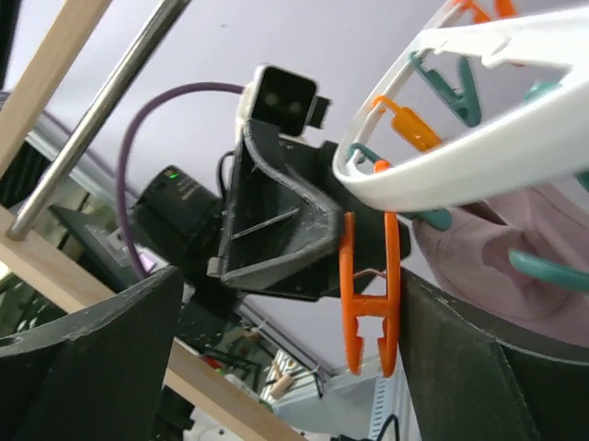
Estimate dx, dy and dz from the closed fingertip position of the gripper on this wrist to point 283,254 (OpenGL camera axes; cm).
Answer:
(-0.1, 0.7, -1.2)

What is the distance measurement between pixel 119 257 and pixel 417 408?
698 mm

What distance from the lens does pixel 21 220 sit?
0.705 feet

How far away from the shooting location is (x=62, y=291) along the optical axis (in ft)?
0.733

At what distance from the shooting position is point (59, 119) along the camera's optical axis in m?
0.695

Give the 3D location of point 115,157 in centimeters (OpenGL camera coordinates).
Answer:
(-34.8, 12.9, -69.7)

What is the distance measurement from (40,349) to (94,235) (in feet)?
2.380

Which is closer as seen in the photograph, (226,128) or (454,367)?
(454,367)

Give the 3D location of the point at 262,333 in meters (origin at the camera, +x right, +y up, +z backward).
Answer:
(-0.072, -0.250, -0.822)

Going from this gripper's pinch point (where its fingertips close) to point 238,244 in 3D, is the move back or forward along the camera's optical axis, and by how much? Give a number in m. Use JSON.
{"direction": "forward", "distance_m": 0.043}

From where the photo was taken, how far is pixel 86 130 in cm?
18.1

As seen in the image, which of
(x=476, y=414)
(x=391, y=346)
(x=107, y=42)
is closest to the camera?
(x=476, y=414)

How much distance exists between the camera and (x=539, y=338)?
0.256 ft

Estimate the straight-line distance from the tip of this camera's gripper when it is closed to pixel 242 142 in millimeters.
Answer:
102

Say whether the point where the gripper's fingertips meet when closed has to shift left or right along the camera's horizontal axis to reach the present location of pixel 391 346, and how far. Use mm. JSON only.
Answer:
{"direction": "right", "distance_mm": 37}

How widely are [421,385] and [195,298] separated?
0.218 meters

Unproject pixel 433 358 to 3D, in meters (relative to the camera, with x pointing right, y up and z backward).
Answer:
(0.039, -0.038, -0.100)

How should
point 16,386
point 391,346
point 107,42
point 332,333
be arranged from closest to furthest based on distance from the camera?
1. point 16,386
2. point 391,346
3. point 107,42
4. point 332,333

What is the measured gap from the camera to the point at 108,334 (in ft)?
0.280

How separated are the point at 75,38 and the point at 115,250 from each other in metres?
0.620

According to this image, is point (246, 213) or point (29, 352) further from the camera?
point (246, 213)

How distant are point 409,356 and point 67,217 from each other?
742 millimetres

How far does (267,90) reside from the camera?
0.244 metres

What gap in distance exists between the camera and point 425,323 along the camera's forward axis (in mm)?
106

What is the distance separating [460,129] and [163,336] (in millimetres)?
480

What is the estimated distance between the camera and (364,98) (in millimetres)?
499

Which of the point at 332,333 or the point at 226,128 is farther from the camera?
the point at 332,333
